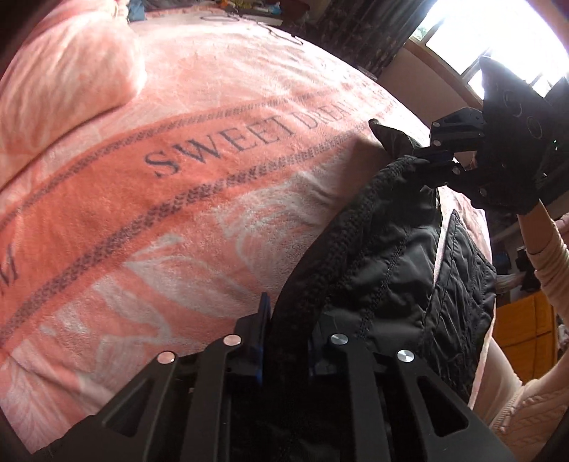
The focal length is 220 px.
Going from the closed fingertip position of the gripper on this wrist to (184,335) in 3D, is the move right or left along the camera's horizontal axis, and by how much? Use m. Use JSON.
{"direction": "left", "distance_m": 0.064}

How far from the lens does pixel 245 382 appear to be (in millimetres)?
65

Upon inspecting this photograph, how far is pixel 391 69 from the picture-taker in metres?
1.53

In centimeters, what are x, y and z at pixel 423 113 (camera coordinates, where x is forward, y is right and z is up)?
(161.1, 142.2, 130.7)

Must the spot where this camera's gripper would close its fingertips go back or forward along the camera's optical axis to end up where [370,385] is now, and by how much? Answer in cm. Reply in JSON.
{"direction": "back", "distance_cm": 7.8}

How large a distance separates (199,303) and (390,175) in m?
0.16

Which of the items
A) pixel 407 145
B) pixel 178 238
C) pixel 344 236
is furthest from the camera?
pixel 407 145

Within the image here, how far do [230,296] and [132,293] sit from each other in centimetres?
6.9

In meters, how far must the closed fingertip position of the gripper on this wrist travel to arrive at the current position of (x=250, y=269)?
0.04

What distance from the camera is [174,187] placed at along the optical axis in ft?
0.52

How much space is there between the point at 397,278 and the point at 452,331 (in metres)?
0.14

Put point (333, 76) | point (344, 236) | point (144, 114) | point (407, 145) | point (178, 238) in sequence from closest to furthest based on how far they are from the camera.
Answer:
point (344, 236), point (178, 238), point (144, 114), point (407, 145), point (333, 76)

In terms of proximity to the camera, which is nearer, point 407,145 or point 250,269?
point 250,269

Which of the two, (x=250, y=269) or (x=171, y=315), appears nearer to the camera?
(x=171, y=315)

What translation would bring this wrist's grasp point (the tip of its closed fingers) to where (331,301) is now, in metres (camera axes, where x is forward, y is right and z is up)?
(0.024, 0.035, -0.010)

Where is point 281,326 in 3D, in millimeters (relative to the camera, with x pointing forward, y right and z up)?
(99, -1, -41)

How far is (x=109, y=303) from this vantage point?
107mm

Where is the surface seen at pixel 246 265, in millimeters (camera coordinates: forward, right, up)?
(156, -27, -18)

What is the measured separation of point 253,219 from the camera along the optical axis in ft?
0.57

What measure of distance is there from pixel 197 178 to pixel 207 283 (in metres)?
0.09

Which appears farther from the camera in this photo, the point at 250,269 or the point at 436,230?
the point at 436,230

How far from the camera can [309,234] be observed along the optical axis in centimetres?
18.9

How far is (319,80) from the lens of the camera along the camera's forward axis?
0.36 meters

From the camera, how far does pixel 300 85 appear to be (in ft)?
1.06

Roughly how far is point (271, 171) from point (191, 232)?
98 millimetres

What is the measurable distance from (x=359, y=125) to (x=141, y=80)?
35.4 cm

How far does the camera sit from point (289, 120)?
0.25 m
